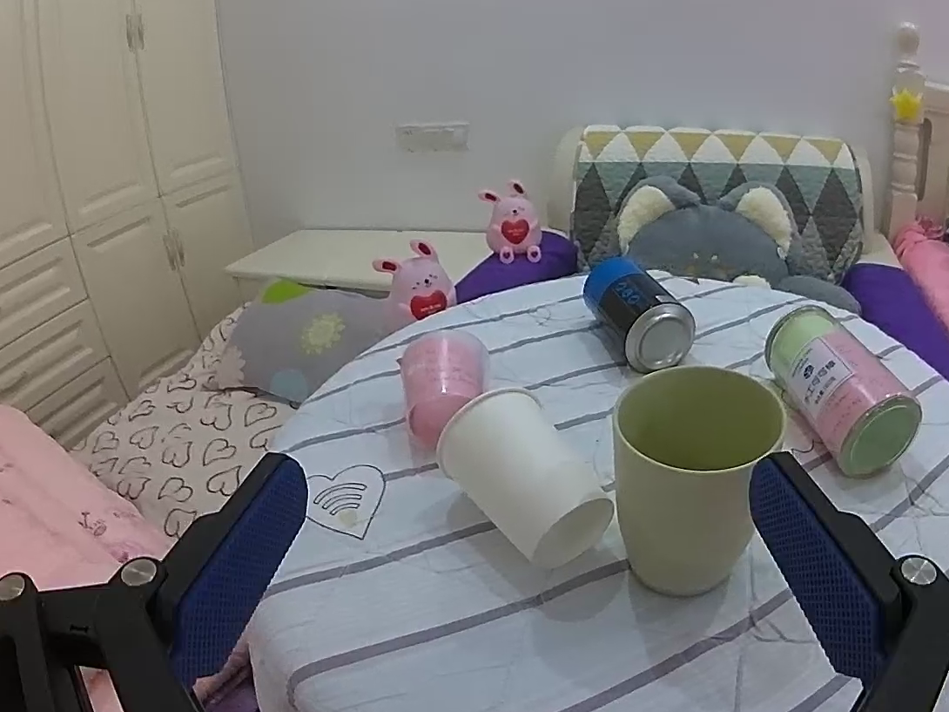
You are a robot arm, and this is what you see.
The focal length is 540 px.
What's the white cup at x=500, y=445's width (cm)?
~5.8 centimetres
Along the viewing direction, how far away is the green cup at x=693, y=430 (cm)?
~26.0 centimetres
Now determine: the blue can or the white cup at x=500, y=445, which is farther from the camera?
the blue can
